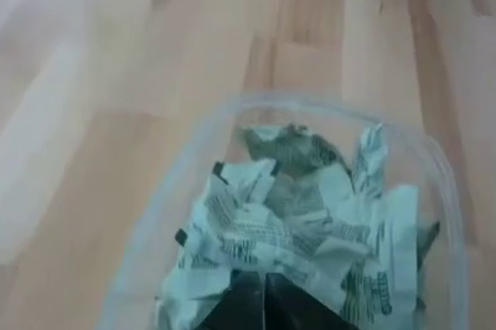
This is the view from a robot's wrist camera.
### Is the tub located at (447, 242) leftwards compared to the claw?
no

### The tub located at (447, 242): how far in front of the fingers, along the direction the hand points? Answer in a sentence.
The forward distance from the fingertips along the approach axis to the tub located at (447, 242) is 2.6in.

